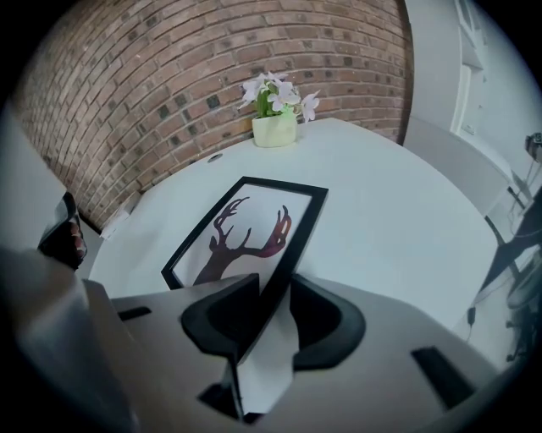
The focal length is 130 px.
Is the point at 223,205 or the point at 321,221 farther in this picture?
the point at 223,205

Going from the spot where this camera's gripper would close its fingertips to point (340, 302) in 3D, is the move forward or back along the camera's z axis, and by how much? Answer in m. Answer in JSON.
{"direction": "back", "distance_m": 0.050}

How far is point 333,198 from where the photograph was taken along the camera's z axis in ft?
0.57

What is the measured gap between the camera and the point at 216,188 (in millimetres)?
266

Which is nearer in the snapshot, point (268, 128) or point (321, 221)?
point (321, 221)

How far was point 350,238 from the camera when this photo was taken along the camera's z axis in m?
0.13

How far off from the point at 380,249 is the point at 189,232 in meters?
0.28

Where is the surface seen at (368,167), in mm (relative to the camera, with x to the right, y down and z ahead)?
(172, -83, 195)

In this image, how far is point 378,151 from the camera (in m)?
0.22

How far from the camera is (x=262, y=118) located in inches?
10.63

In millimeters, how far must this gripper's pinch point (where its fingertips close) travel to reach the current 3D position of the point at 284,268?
29

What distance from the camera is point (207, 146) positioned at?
1.427ft

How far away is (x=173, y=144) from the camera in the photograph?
0.38 m

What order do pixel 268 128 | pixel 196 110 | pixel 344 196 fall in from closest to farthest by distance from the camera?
pixel 344 196
pixel 268 128
pixel 196 110

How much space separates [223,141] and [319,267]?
0.52 m

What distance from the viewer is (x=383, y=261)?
0.346 feet

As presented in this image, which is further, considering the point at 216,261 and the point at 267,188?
the point at 267,188

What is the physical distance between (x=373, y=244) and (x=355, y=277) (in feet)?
0.14

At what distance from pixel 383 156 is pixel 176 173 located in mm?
674

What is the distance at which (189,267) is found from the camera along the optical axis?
0.14 m

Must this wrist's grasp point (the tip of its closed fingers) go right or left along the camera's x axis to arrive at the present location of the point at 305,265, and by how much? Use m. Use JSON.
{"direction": "right", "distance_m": 0.040}

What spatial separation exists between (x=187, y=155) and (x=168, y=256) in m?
0.44

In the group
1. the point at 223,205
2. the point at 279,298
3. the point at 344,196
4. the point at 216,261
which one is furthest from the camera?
the point at 223,205

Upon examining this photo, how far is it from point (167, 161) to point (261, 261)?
584 millimetres

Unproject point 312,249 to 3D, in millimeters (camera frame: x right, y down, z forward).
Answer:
(42, 40, 135)

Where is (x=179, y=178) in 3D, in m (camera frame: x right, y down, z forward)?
(-0.334, -0.122, 0.383)

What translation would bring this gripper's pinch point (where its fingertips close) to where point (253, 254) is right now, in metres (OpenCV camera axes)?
(-0.017, -0.005, 0.036)
